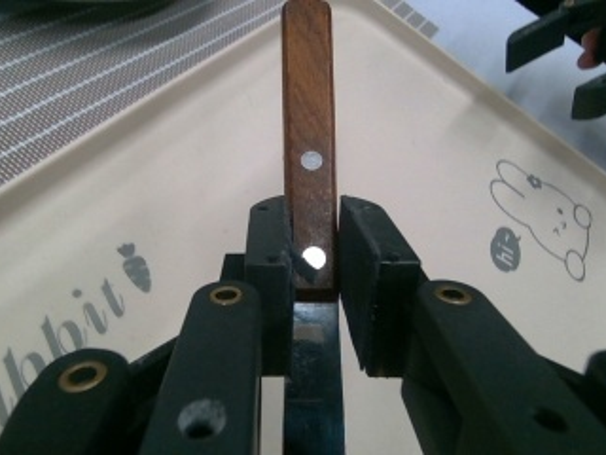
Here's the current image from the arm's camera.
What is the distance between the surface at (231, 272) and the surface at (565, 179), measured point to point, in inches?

Around 11.1 inches, point to point.

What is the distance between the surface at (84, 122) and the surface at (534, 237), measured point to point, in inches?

Around 9.7 inches, point to point.

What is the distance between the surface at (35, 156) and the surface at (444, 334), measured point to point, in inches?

Around 6.4 inches, point to point.

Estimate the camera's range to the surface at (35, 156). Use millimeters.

Around 155 millimeters.

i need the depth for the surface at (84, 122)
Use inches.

6.7 inches or so.

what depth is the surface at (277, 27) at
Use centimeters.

Looks like 24.2 centimeters.

